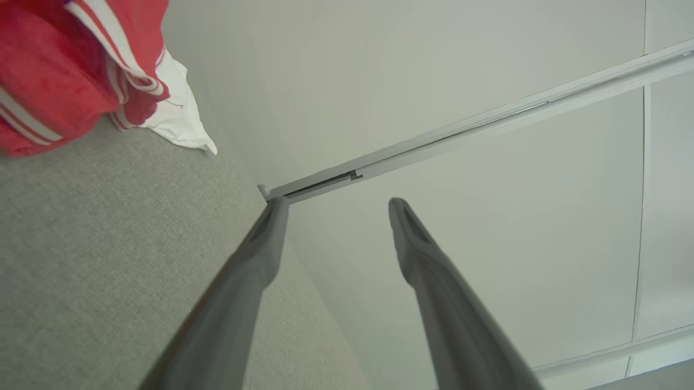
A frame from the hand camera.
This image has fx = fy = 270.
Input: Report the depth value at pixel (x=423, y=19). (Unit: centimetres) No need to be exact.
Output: 58 centimetres
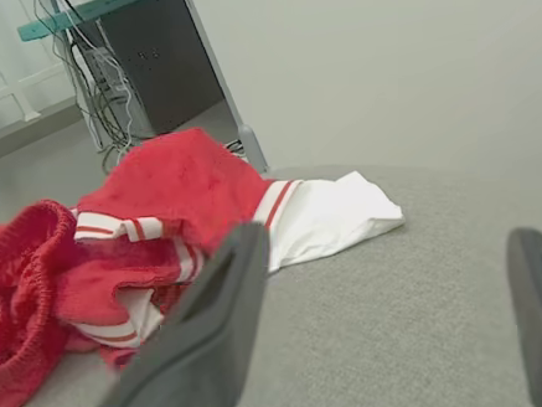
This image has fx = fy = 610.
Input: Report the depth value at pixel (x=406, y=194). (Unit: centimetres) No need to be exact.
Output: 45 centimetres
